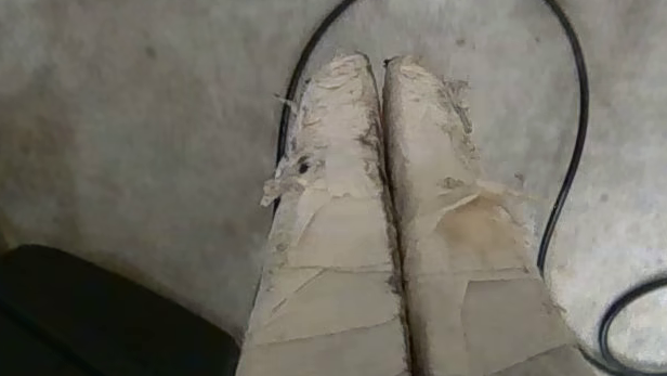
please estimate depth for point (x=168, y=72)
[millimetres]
475 mm

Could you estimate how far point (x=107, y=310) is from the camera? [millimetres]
471 mm

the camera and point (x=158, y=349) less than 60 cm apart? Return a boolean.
true

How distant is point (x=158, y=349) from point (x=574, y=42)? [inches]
13.4 in

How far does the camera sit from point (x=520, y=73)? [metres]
0.466 m

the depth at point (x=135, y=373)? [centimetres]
36.4 cm

